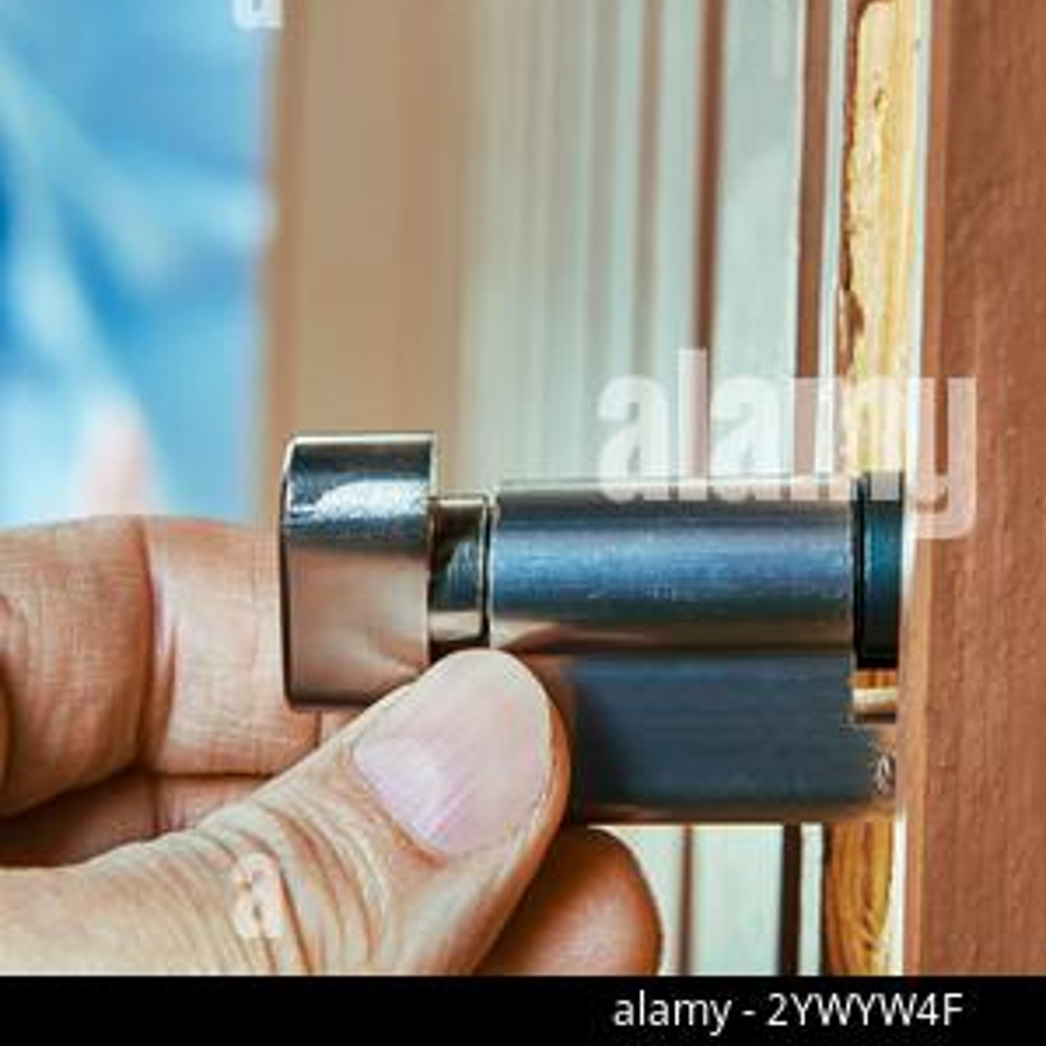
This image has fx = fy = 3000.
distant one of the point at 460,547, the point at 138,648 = point at 138,648
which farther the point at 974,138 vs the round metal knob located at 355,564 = round metal knob located at 355,564
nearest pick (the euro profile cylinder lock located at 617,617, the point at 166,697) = euro profile cylinder lock located at 617,617
